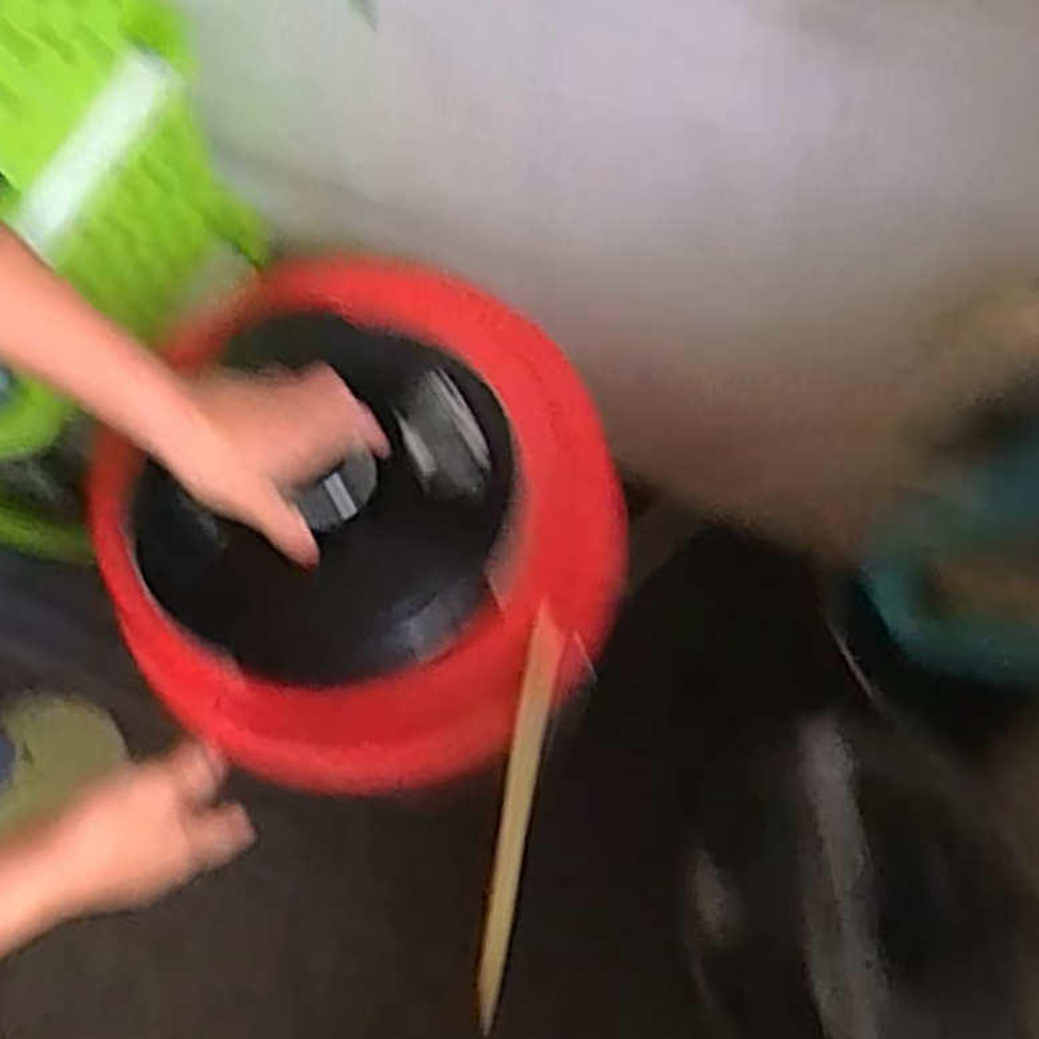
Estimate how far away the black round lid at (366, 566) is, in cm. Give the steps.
Edge pixels: (132, 499), (512, 499)
True size ≈ 25.4 cm
Apparent size = 512 - 132 = 380 px
Focal length ≈ 1030 px
Depth = focal length × true size / apparent size = 1030 × 25.4 / 380 = 68.8 cm
